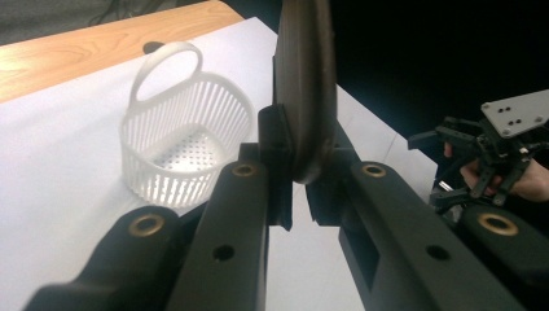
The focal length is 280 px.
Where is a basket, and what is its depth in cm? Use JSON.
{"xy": [185, 127], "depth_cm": 35.8}
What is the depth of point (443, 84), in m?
0.627
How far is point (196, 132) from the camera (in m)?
0.368
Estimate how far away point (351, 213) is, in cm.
8.3
